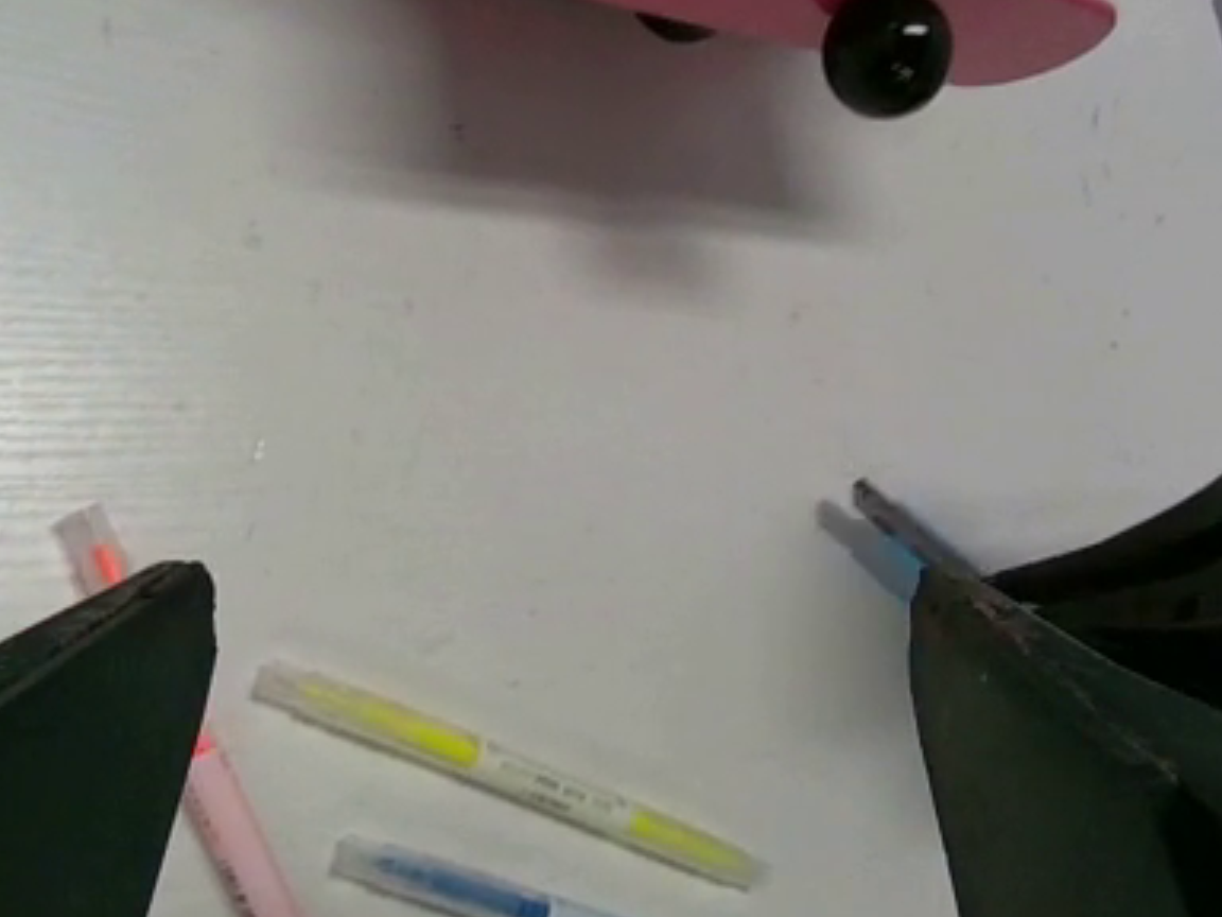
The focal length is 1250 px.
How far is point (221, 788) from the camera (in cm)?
25.1
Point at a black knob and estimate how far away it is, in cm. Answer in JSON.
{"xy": [889, 46], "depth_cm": 28.5}
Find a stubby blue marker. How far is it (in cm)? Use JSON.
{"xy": [408, 874], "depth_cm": 27.6}
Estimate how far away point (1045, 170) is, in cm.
52.2
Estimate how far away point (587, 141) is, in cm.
35.8
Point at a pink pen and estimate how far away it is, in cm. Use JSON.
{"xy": [217, 807], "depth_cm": 25.0}
